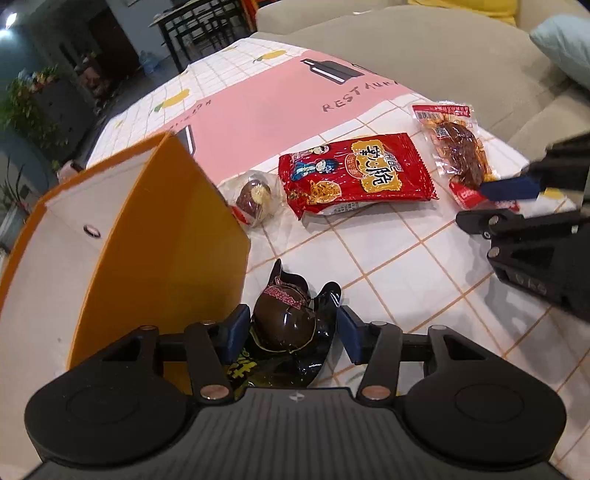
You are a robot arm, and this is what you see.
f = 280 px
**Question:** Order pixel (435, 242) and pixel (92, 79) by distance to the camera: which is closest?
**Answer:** pixel (435, 242)

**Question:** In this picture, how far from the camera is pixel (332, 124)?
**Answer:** around 0.284 m

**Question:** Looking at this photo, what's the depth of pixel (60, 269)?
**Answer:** around 0.215 m

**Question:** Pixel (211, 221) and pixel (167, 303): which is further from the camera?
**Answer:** pixel (211, 221)

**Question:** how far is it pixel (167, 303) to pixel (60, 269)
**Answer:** around 0.213 m

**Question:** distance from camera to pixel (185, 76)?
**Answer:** around 0.632 m

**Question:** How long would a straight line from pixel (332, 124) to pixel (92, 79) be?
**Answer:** around 5.293 m

